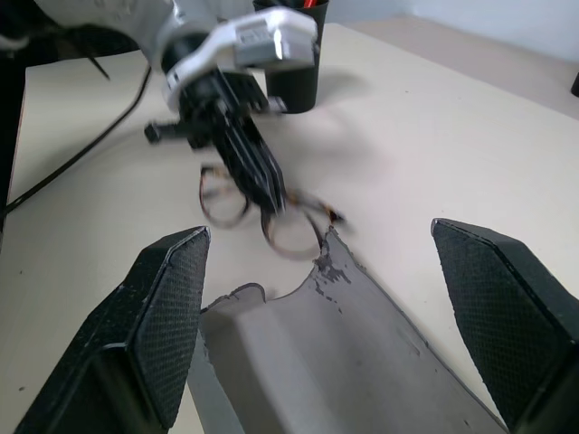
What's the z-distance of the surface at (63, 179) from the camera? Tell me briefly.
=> About 33.7 cm.
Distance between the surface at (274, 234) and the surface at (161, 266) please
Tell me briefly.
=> Estimated: 20.6 cm.
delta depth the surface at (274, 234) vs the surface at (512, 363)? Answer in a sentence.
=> I'd say 21.0 cm.
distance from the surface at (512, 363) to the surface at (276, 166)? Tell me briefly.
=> roughly 20.1 cm
